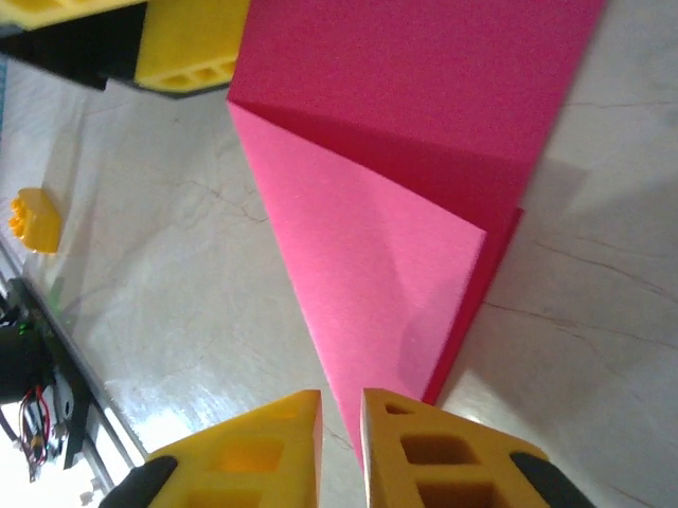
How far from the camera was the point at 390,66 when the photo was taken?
111mm

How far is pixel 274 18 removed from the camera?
0.405ft

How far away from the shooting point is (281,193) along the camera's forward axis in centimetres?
12.8

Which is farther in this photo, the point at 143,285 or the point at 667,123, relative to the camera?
the point at 143,285

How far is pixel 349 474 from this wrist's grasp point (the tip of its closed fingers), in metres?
0.057

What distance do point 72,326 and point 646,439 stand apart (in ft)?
1.118

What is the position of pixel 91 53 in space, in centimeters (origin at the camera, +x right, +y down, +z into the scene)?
(-8.4, -7.0, 14.2)

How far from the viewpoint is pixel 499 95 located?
0.328ft

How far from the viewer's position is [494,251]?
0.103 m

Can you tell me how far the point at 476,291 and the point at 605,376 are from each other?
0.108 ft

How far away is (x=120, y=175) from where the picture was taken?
251 millimetres

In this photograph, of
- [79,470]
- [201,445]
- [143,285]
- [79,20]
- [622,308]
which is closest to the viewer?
[201,445]

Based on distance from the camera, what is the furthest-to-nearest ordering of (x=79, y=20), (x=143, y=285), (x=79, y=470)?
(x=79, y=470), (x=143, y=285), (x=79, y=20)

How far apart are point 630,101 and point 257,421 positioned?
9.9 cm

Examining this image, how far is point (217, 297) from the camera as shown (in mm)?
185

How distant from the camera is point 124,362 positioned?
0.812ft

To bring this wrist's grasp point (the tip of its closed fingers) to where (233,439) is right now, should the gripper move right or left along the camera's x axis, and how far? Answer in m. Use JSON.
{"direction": "left", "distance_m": 0.019}

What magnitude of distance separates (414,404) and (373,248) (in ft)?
0.153

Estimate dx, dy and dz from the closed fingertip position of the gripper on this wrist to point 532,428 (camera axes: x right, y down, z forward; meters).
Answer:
(0.046, 0.006, 0.006)

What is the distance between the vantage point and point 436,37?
105 mm

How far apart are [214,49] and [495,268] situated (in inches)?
4.28

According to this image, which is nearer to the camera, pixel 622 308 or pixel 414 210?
pixel 622 308

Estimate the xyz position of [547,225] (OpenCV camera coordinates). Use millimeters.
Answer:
(50, -7, 97)

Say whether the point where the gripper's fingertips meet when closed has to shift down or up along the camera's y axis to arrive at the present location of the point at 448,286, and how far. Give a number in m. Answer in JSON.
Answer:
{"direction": "up", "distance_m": 0.027}

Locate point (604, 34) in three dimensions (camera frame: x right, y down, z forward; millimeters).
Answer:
(59, -48, 90)

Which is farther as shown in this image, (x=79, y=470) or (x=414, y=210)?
(x=79, y=470)

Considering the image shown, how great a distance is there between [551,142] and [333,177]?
0.056 metres
